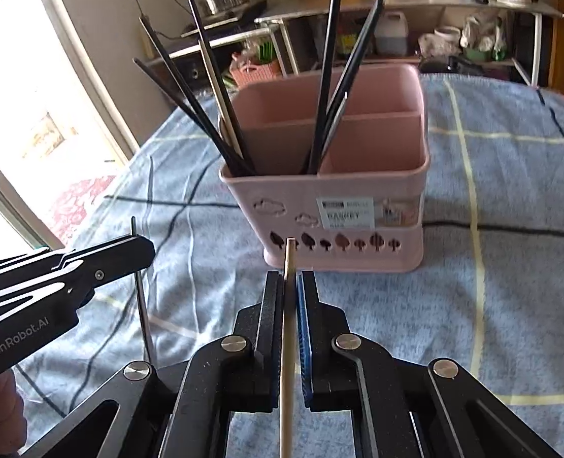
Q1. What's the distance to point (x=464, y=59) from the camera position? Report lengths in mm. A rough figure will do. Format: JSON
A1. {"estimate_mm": 1064}

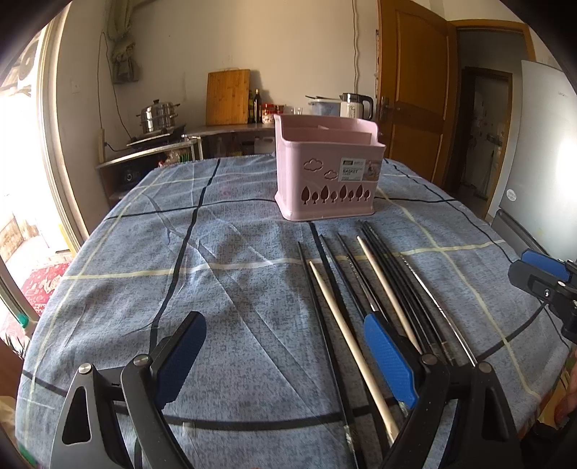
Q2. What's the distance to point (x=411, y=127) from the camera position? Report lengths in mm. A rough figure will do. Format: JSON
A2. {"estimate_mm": 1244}

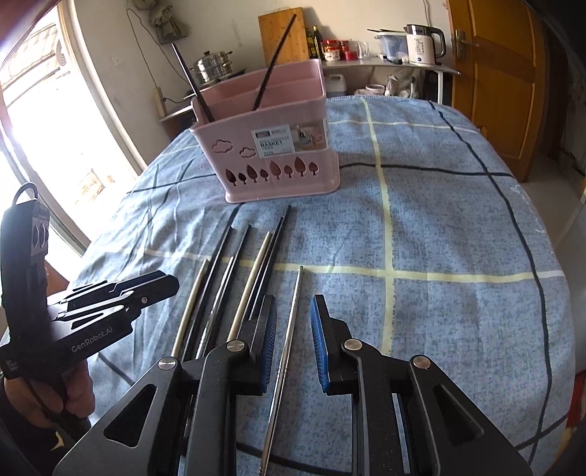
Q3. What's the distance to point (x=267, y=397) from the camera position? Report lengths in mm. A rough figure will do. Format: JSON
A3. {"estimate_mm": 134}

